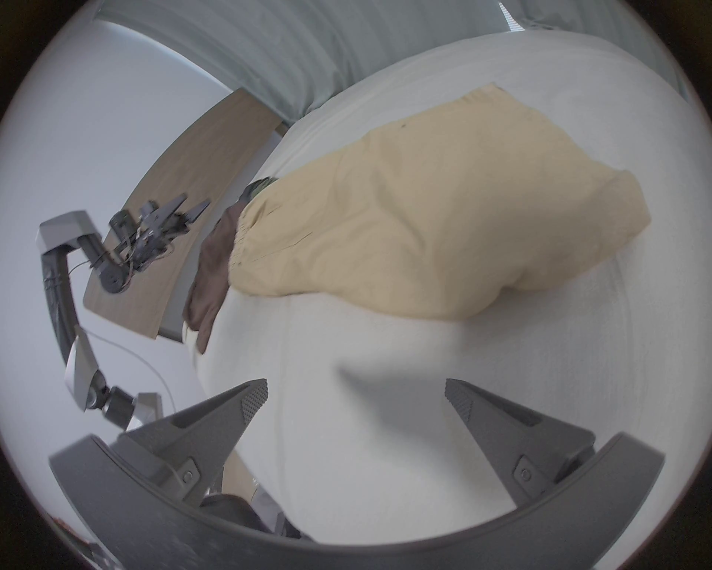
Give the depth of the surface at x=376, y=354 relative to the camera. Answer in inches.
approximately 5.2 inches
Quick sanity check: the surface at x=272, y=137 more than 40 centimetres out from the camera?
yes
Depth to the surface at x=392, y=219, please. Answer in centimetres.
approximately 15.3 centimetres
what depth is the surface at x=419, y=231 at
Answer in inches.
approximately 5.9 inches
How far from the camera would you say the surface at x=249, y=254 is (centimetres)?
approximately 28.4 centimetres
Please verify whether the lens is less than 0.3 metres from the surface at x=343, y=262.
yes
